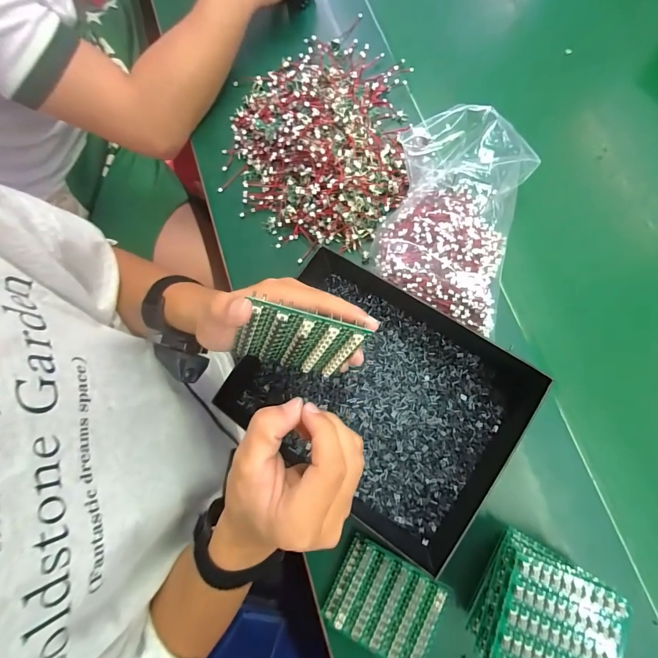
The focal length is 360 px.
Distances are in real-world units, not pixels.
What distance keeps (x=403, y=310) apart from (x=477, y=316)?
0.245 ft

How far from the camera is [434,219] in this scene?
0.389 metres

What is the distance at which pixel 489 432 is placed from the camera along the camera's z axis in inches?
13.21

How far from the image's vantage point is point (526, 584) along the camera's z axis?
0.276m

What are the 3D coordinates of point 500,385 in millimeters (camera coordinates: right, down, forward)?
(163, 53, 342)

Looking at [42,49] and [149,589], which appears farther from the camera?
[42,49]

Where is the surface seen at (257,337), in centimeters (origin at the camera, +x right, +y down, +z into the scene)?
(-5.3, 0.6, 26.9)

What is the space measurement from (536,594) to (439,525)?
8.2 cm

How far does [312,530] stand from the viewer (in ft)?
0.647

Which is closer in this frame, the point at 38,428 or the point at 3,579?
the point at 3,579

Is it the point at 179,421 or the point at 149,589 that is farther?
the point at 179,421

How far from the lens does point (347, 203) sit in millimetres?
417

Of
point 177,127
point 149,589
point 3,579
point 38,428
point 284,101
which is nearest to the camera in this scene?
point 3,579

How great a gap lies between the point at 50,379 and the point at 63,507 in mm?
81

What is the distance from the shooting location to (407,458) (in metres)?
0.332

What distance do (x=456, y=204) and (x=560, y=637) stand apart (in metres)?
0.400

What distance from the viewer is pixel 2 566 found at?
189 millimetres

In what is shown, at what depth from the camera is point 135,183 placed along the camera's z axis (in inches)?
26.57

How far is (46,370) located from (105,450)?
72 mm

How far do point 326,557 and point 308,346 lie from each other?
0.817 feet

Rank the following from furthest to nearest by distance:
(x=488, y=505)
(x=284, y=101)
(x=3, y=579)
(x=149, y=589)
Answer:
(x=284, y=101) > (x=488, y=505) > (x=149, y=589) > (x=3, y=579)

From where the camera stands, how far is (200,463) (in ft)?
1.246

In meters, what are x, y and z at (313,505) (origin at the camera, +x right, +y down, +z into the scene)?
(-0.008, 0.096, 0.195)
